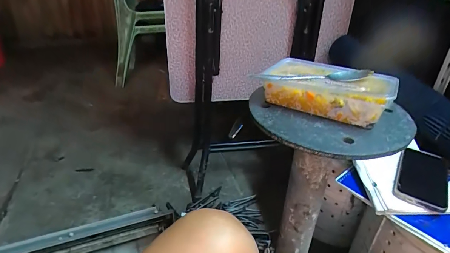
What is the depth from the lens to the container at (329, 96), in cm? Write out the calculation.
Edges: (259, 75), (393, 101)
Physical size across the view ≈ 19.1 cm
Apparent size = √((393 - 259)² + (101 - 75)²) = 136 px
Focal length ≈ 280 px
Depth = focal length × physical size / apparent size = 280 × 19.1 / 136 = 39.3 cm
